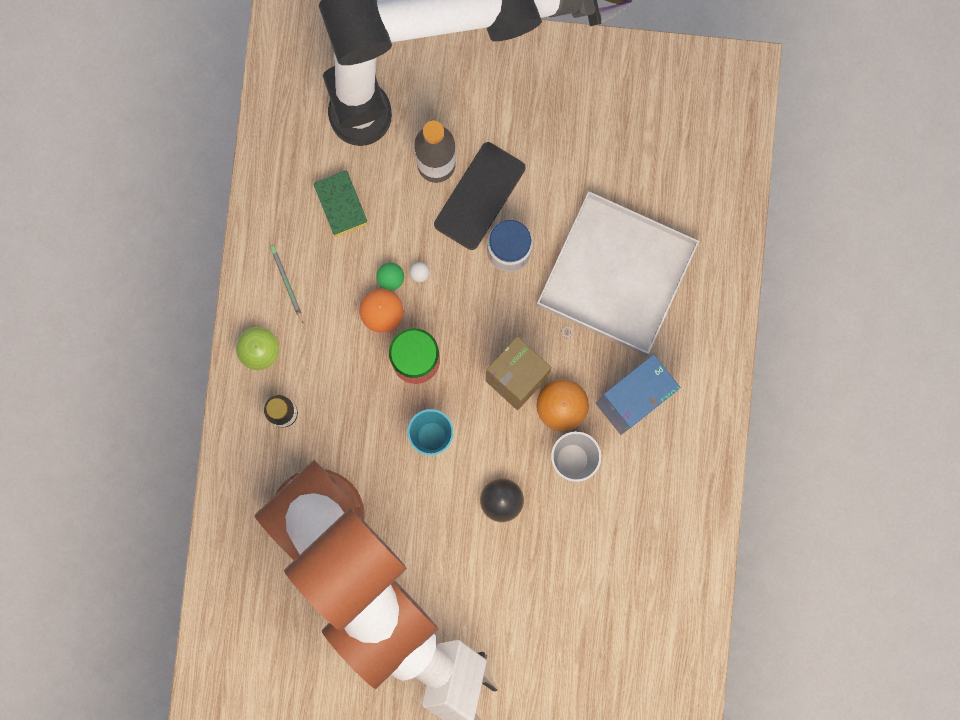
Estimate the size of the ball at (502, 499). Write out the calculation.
Physical size ≈ 6.4 cm
Endpoints: (502, 478), (502, 521)
Size in the image = 521 − 478 = 43 px
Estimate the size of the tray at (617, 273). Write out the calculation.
Physical size ≈ 19.4 cm
Endpoints: (592, 330), (643, 216)
Size in the image = √((643 − 592)² + (330 − 216)²) = 125 px
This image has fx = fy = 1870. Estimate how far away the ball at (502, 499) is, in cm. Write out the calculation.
Distance = focal length × physical size ÷ size in the image = 1870 × 6.4 ÷ 43 = 278.3 cm
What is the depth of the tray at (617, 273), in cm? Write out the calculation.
Distance = focal length × physical size ÷ size in the image = 1870 × 19.4 ÷ 125 = 290.2 cm
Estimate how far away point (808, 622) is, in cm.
355.4
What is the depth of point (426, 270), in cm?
285.2
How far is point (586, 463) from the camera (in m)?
2.847
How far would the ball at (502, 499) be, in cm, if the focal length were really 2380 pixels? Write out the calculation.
Distance = focal length × physical size ÷ size in the image = 2380 × 6.4 ÷ 43 = 354.2 cm
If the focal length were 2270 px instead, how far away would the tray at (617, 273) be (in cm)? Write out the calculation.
Distance = focal length × physical size ÷ size in the image = 2270 × 19.4 ÷ 125 = 352.3 cm
